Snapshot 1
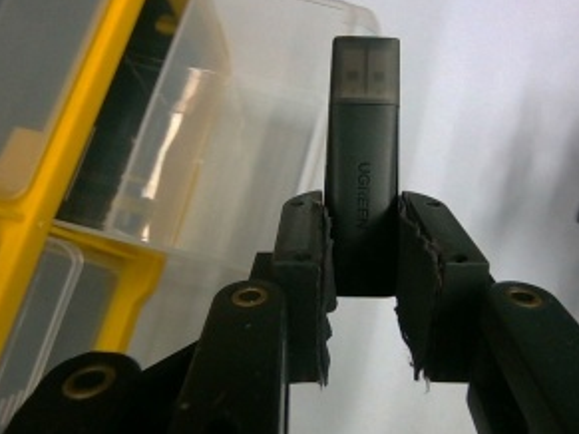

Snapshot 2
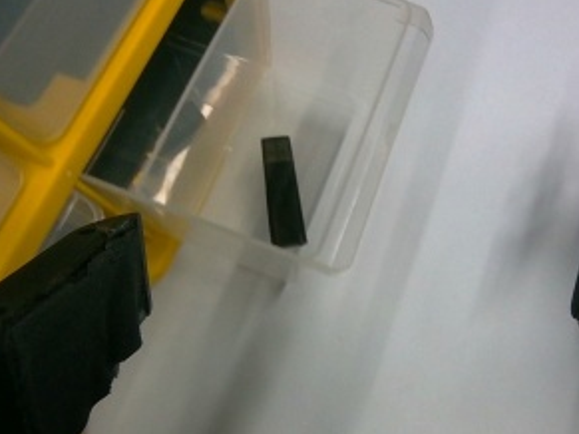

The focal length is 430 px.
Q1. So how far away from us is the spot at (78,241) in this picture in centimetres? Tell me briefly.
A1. Looks like 8 cm.

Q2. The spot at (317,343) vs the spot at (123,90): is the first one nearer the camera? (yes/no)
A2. no

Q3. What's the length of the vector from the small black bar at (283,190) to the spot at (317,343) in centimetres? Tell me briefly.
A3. ~9 cm

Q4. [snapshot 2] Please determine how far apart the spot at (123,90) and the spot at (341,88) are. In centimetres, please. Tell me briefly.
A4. They're about 16 cm apart.

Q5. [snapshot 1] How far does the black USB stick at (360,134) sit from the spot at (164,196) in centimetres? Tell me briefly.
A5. Just about 15 cm.

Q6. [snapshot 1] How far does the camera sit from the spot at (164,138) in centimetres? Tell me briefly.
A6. The spot at (164,138) sits about 20 cm away.

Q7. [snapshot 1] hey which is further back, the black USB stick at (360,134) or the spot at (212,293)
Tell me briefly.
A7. My answer is the spot at (212,293).

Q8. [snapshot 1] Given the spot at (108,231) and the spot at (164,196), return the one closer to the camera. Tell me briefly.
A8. I'd say the spot at (108,231).

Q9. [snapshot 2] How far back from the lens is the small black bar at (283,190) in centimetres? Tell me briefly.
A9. That's 23 cm.

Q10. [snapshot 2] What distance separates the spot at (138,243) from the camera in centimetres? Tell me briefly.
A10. 8 cm, roughly.

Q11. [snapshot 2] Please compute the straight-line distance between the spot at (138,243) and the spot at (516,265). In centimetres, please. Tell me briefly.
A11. Close to 23 cm.

